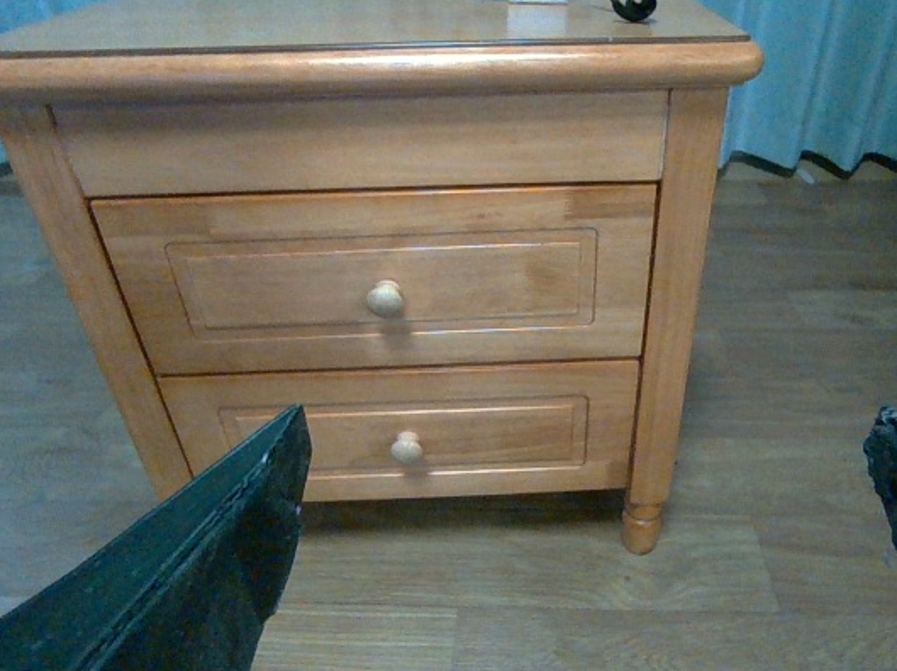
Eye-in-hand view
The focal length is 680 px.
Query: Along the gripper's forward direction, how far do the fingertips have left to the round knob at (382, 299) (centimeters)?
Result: 32.5 centimeters
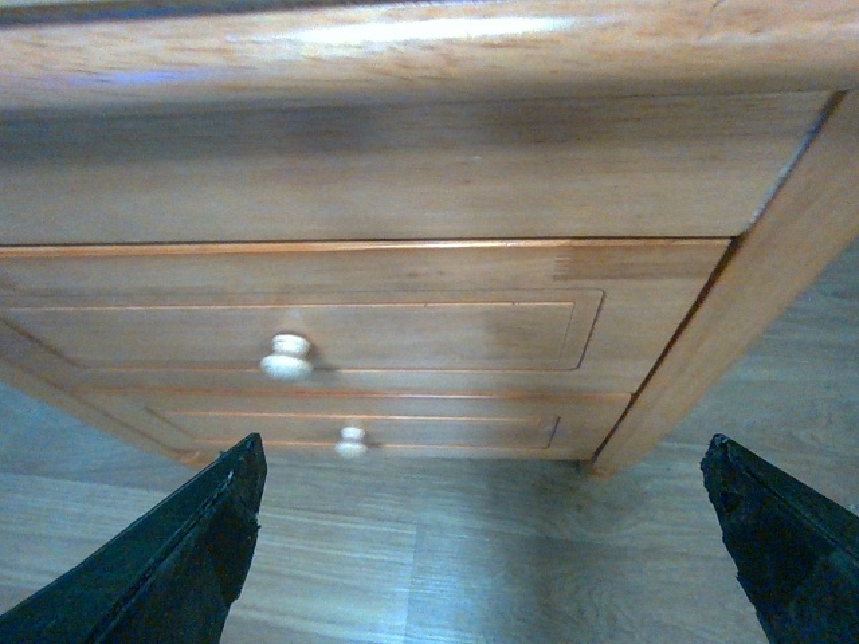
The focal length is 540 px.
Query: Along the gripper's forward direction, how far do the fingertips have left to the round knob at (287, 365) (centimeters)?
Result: 13.3 centimeters
